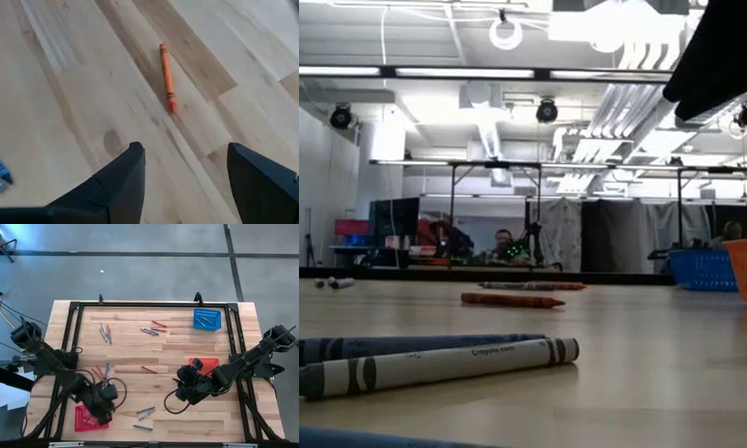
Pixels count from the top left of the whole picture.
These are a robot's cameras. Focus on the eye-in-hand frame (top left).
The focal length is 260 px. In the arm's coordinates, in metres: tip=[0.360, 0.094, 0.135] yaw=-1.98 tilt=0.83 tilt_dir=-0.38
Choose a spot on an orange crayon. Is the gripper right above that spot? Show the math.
Orange crayon: at (167, 77)
Where the gripper would land: (183, 200)
Gap right in the image ≈ -0.015 m
Gap up in the image ≈ 0.132 m
Image right, in the arm's axes = (cos(yaw), sin(yaw)) = (cos(-1.98), sin(-1.98)) = (-0.398, -0.917)
Image up, in the arm's axes = (-sin(yaw), cos(yaw)) = (0.917, -0.398)
Move = gap right * image right + gap up * image up = -0.015 * (-0.398, -0.917) + 0.132 * (0.917, -0.398) = (0.127, -0.039) m
Target = tip + move = (0.360, 0.094) + (0.127, -0.039) = (0.487, 0.055) m
Distance to move = sqrt(0.127^2 + (-0.039)^2) = 0.133 m
Lined up (within 0.02 m)? 0.133 >= 0.02, so no
